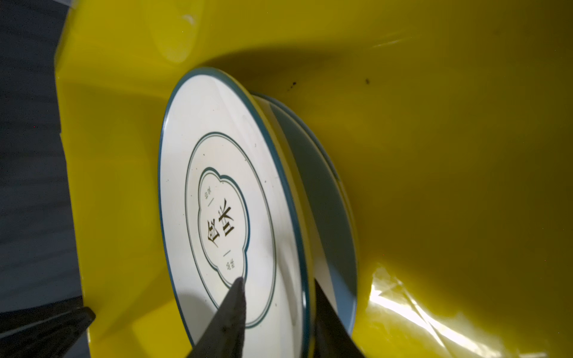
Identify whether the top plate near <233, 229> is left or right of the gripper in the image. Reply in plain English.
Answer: Confirmed: left.
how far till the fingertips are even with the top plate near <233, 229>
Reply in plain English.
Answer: The top plate near <233, 229>: 5.1 cm.
